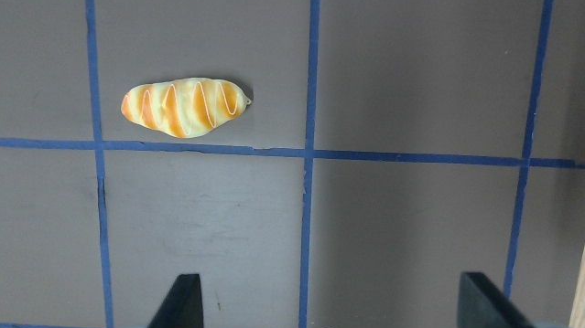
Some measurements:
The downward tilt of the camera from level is 79°.
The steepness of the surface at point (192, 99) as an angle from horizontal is 12°.
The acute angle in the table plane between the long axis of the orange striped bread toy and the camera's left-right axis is 8°.
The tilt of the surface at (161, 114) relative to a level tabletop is 13°.
